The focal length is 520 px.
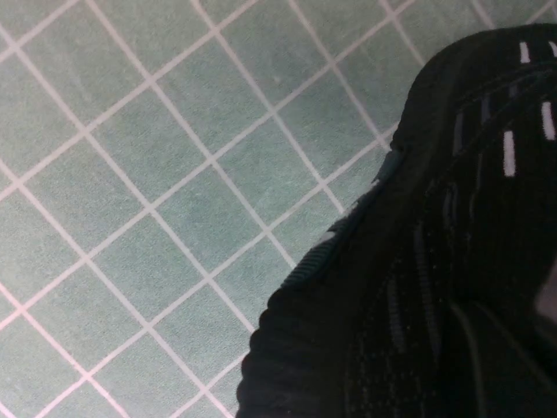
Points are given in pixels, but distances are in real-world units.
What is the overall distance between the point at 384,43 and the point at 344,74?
0.082 feet

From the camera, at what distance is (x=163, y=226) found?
247 mm

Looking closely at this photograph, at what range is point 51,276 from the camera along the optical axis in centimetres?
24.0

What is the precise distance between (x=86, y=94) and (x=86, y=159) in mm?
29

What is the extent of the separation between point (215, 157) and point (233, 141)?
0.011 m

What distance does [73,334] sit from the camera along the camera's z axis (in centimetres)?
24.7

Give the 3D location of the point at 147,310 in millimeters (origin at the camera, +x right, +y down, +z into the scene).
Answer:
(-64, 49, 253)

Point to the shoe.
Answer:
(462, 231)

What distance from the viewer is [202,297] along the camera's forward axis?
10.17 inches

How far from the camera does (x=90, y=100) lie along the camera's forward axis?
23.0 cm

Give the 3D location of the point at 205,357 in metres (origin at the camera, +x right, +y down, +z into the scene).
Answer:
(-0.037, 0.075, 0.263)

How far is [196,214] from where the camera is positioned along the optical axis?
24.9 centimetres

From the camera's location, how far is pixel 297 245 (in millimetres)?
263

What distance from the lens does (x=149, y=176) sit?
0.792ft

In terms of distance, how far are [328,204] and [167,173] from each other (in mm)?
80
